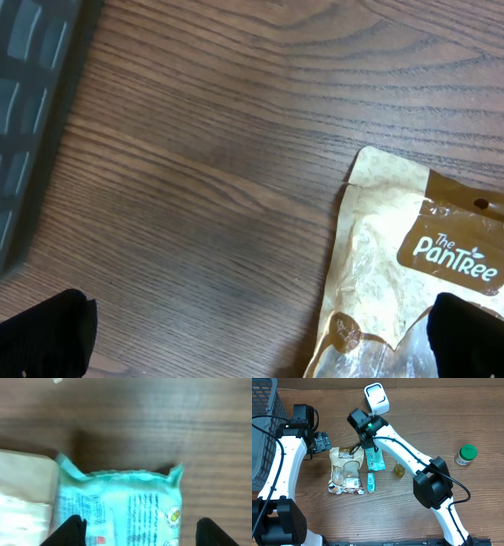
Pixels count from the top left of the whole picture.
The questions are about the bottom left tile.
Q: Ignoring left-right and up-down, how far ahead of the fingers along the tool axis is the packet at (122, 520) (meters)?
A: 0.043 meters
Q: Before grasping the packet at (122, 520), does the gripper need to go left?
A: Yes
